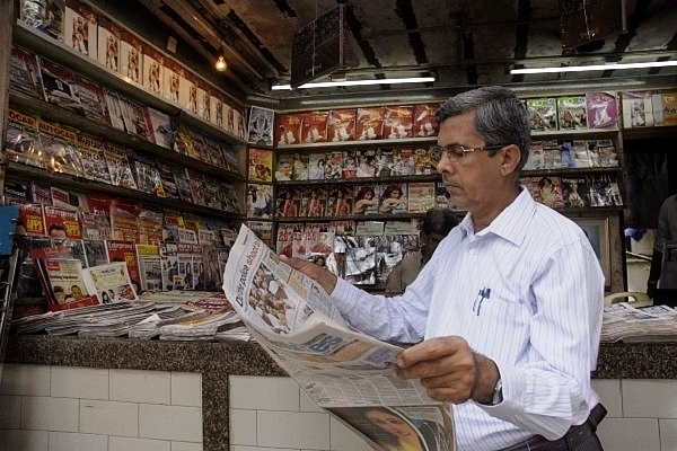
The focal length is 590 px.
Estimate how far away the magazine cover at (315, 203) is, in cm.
530.9
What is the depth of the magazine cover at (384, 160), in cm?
515.2
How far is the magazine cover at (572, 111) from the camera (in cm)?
494.5
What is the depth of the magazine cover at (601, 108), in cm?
492.2
